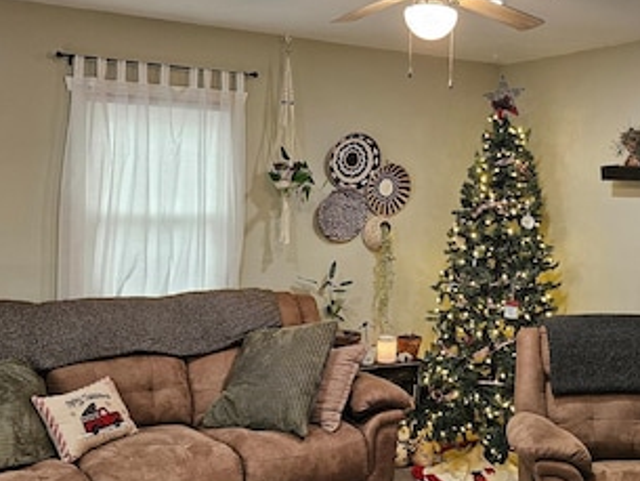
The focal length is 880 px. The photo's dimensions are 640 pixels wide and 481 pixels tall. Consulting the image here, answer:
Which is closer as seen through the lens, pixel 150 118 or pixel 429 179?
pixel 150 118

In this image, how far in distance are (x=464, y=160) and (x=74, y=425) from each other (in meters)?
3.17

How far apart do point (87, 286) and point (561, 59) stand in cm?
319

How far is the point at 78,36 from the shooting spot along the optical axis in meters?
4.86

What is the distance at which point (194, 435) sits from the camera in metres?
4.28

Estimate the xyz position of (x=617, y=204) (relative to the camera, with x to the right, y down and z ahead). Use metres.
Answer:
(1.80, -0.21, 5.13)

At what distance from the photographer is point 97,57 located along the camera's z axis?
16.0 feet

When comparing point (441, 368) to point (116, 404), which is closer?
point (116, 404)

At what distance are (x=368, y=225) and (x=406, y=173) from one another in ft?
1.48

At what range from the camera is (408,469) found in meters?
5.39

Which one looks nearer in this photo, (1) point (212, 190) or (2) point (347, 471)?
(2) point (347, 471)

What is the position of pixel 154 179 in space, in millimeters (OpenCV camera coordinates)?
(-899, -340, 5037)

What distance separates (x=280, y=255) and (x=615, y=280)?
2.06 metres

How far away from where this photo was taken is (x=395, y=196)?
5.82m

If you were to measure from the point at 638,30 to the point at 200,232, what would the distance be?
271 centimetres

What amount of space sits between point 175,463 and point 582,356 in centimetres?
195

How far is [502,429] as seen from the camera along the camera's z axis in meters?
5.12

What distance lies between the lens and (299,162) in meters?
5.44

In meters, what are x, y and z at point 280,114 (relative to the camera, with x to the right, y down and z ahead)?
(-0.23, -0.77, 5.40)

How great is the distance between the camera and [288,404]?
14.4 ft

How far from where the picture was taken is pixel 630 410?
4099 millimetres
